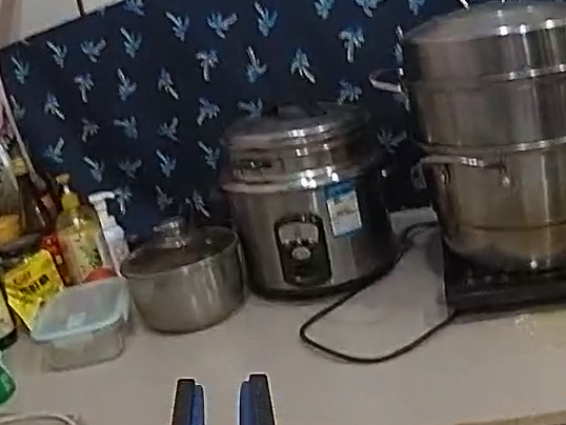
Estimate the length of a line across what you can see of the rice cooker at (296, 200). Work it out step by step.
Real size ~ 22.3 cm
Edges: (232, 210), (382, 188)
Size in pixels = sqrt((382 - 232)**2 + (210 - 188)**2) = 152 px
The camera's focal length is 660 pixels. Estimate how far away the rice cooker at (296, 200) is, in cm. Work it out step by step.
Depth = focal length * real size / size in pixels = 660 * 22.3 / 152 = 96.8 cm
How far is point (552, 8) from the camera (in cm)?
67.8
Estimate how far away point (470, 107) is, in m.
0.722
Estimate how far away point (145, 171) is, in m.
1.314
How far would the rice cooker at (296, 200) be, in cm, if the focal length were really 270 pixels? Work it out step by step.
Depth = focal length * real size / size in pixels = 270 * 22.3 / 152 = 39.6 cm
